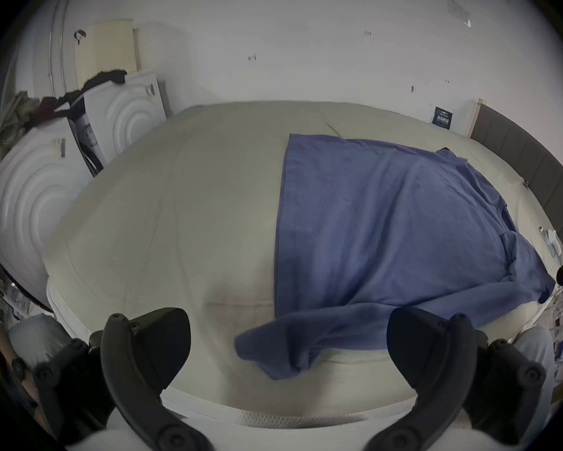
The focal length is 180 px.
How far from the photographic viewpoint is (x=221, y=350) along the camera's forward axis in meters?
0.142

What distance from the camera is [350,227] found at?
0.755 feet

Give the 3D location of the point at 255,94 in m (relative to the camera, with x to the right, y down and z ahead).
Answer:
(-0.160, -0.779, 0.889)

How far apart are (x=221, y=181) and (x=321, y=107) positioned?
65.5cm

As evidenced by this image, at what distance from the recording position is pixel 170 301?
172 millimetres

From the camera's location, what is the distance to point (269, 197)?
10.75 inches

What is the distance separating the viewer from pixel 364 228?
22.6 cm

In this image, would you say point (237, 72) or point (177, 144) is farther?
point (237, 72)

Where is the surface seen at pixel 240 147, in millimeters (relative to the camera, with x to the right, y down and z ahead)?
(-98, -183, 395)

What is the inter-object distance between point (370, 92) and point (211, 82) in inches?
38.01

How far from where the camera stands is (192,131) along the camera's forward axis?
520mm

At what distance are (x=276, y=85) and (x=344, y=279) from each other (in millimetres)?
1096

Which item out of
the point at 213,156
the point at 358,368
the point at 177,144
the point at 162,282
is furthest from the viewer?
the point at 177,144

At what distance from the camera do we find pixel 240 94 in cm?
89.4

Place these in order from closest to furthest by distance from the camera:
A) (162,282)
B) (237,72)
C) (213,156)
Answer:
(162,282) < (213,156) < (237,72)

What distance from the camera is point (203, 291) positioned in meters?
0.181

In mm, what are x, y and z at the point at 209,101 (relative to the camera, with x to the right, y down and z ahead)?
(-472, -790, 928)

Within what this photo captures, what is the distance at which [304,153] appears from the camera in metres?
0.357

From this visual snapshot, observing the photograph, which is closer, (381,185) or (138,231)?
(138,231)

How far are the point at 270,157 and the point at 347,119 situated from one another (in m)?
0.404

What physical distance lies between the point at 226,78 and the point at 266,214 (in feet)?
3.543

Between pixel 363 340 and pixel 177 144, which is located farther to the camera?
pixel 177 144

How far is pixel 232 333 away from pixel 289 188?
21.8 centimetres
